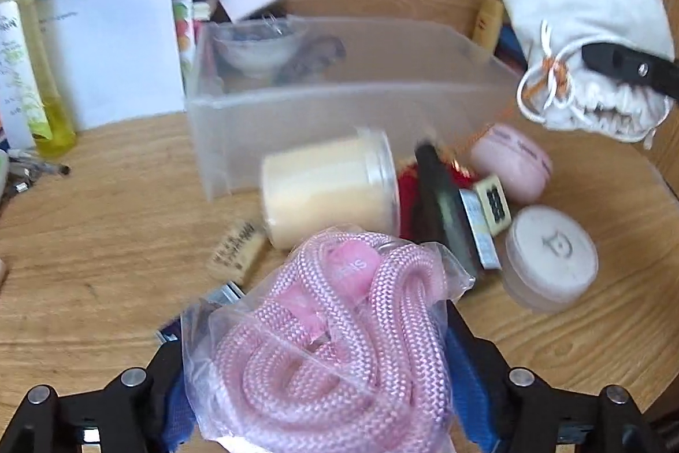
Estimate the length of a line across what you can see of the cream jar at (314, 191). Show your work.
Actual span ~ 6.7 cm
Opposite edges: (261, 199), (396, 180)
Apparent span = sqrt((396 - 261)**2 + (199 - 180)**2) = 136 px
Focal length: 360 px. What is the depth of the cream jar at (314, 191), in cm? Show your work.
Depth = focal length * actual span / apparent span = 360 * 6.7 / 136 = 17.7 cm
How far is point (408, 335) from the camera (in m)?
0.09
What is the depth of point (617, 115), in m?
0.14
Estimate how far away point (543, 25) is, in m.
0.15
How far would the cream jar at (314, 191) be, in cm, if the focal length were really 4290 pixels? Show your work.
Depth = focal length * actual span / apparent span = 4290 * 6.7 / 136 = 211.3 cm
